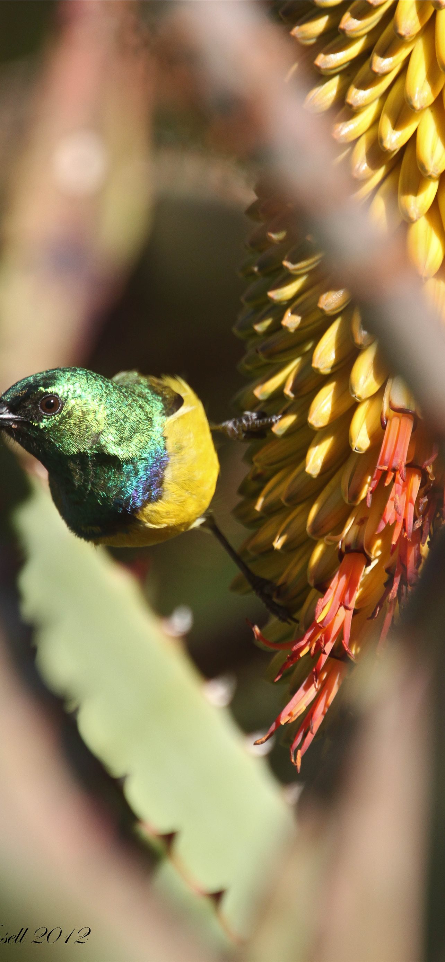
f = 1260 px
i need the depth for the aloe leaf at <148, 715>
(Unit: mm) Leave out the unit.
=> 304
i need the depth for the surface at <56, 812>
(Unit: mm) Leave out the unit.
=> 268
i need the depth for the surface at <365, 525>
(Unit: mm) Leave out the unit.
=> 277
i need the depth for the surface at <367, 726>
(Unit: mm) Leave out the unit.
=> 153
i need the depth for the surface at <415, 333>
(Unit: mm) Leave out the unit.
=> 154
